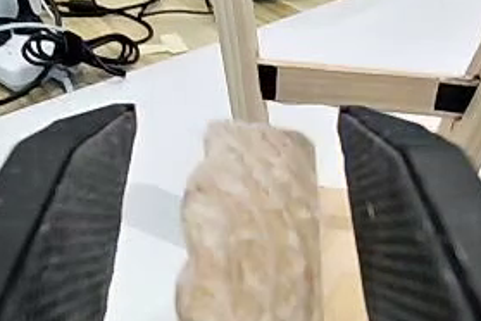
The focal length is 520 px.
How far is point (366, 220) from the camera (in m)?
0.09
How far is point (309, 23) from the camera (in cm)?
68.8
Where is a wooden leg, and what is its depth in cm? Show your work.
Position in the image: (250, 282)
Edge pixels: (178, 314), (321, 314)
Apparent span = 321 - 178 = 143 px
Actual span ≈ 2.2 cm
Depth = focal length * actual span / apparent span = 520 * 2.2 / 143 = 8.0 cm
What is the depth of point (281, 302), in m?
0.08
